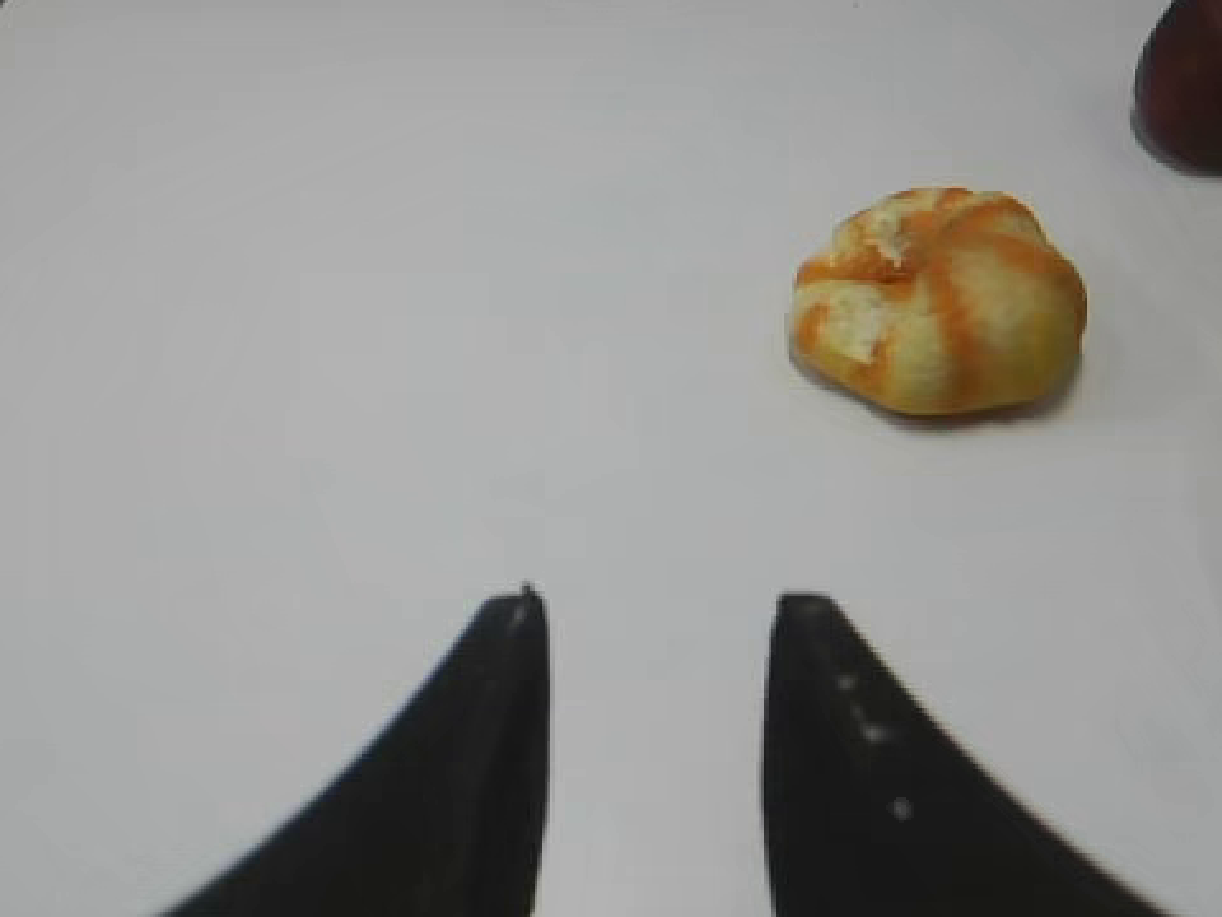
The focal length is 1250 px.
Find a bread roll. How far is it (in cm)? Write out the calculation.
Location: (940, 299)
Opposite edges: (793, 303), (1085, 303)
Span in pixels = 1085 - 793 = 292 px
True span ~ 9.3 cm
Distance = focal length * true span / span in pixels = 1250 * 9.3 / 292 = 39.8 cm
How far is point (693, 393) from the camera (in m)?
0.427
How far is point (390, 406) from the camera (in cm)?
43.0
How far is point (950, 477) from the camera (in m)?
0.399
